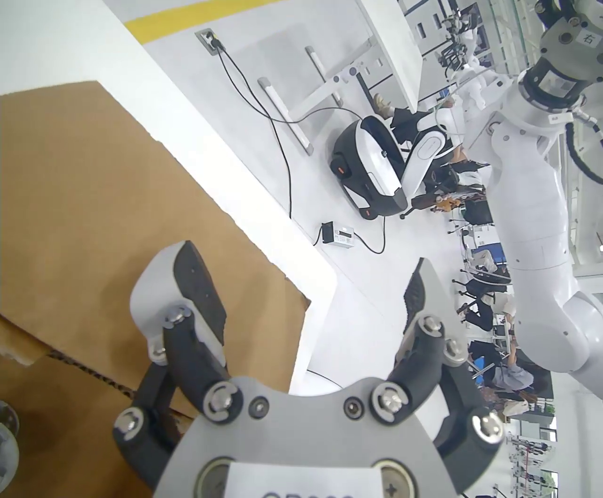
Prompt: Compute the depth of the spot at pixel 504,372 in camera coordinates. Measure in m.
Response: 3.078 m

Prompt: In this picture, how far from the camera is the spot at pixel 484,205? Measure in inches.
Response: 151.7 in

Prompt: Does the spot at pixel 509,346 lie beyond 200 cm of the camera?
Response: yes

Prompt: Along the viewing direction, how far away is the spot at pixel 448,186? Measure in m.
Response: 2.096 m

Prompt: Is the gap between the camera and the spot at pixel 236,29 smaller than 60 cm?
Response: no

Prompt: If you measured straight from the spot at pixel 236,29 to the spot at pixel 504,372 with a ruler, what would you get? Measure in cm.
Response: 483.4 cm

